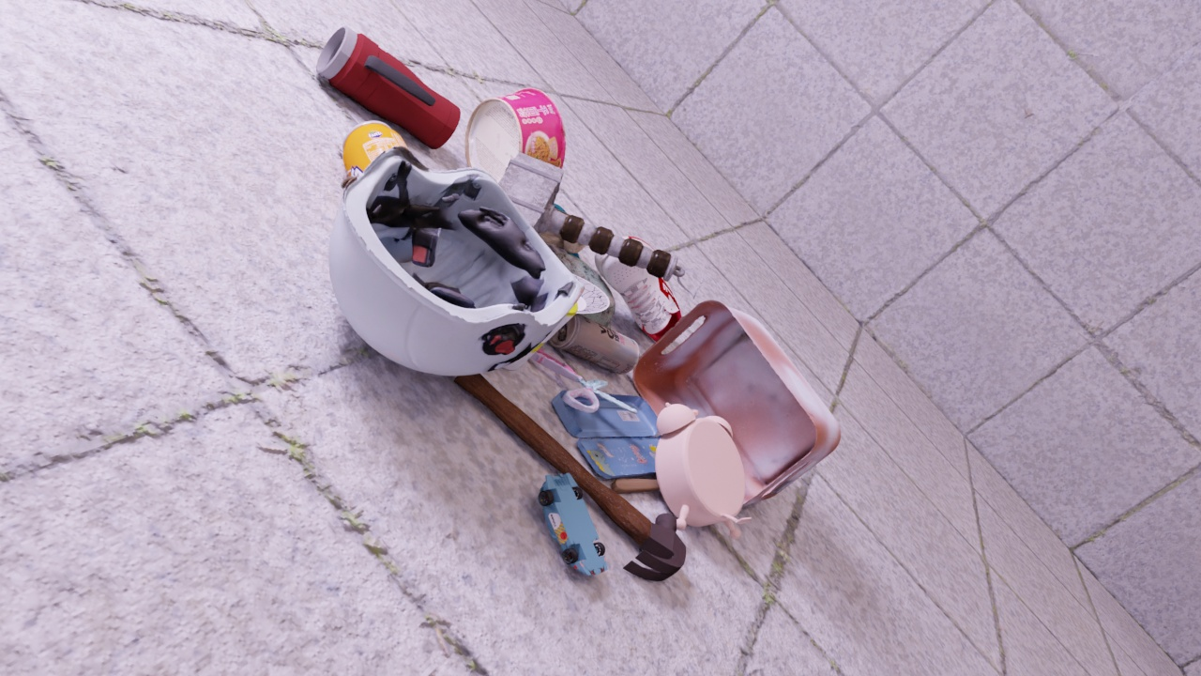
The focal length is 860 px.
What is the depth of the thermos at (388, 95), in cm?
123.2
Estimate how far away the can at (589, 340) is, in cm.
118.3
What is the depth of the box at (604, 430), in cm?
109.3
